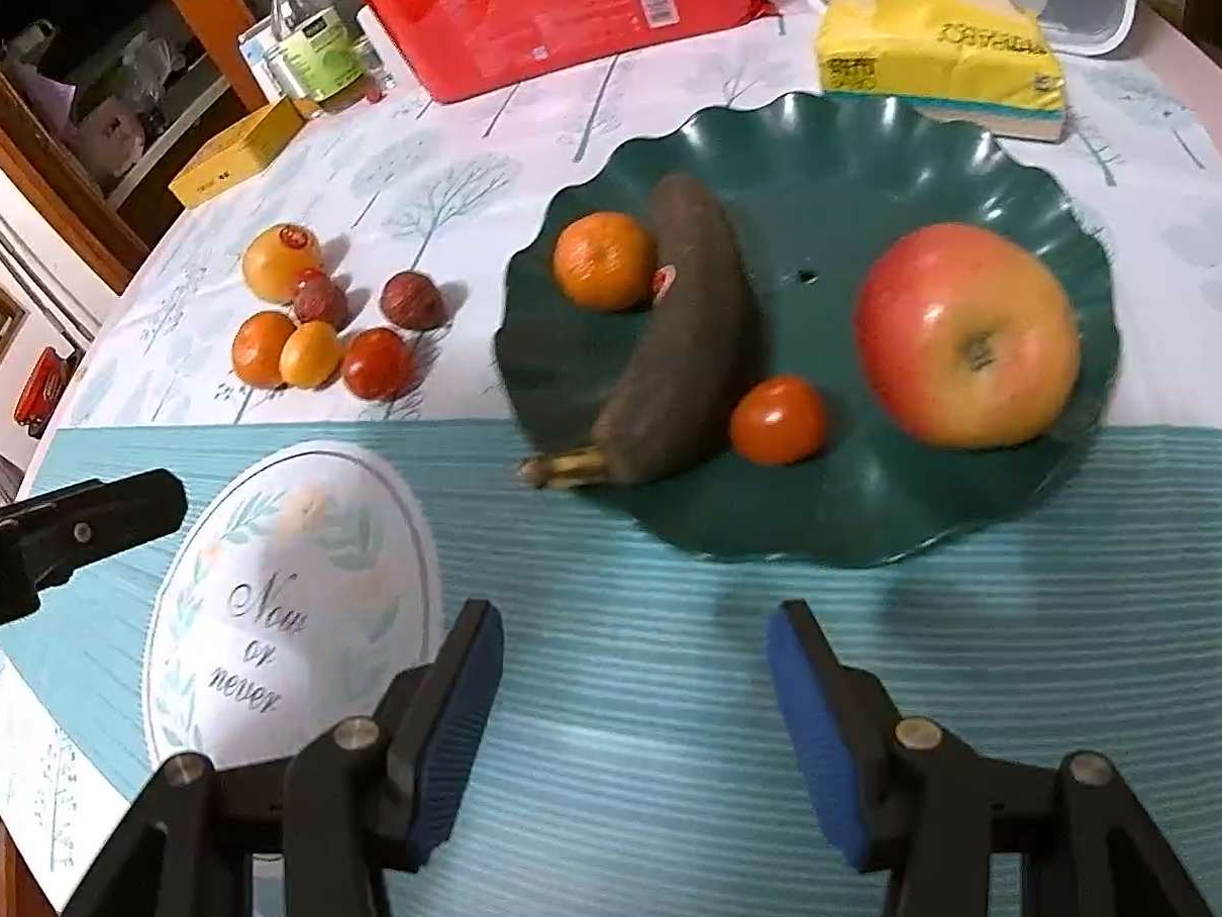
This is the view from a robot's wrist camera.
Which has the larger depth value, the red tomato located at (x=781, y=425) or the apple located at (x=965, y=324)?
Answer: The red tomato lies farther out.
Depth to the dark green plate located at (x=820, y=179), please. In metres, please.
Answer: I'd say 0.260 metres.
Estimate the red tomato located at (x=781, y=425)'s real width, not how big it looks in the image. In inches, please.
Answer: Maybe 1.2 inches.
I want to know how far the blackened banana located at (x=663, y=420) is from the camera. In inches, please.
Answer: It's roughly 7.4 inches from the lens.
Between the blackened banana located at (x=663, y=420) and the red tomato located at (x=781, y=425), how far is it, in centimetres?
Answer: Roughly 3.6 centimetres in a straight line.
